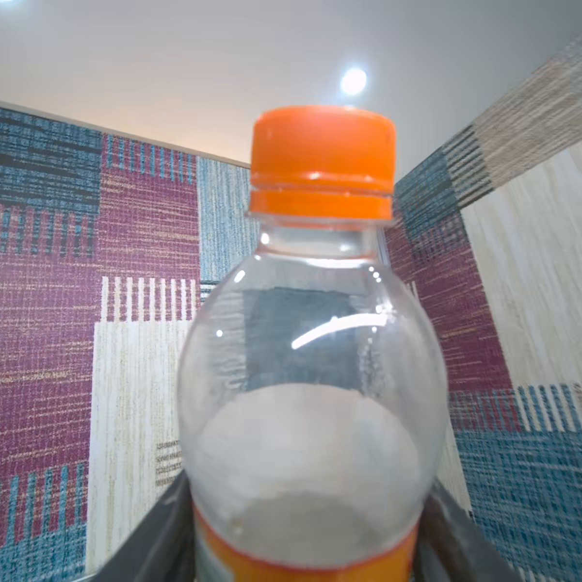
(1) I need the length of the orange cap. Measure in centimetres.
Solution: 3 cm
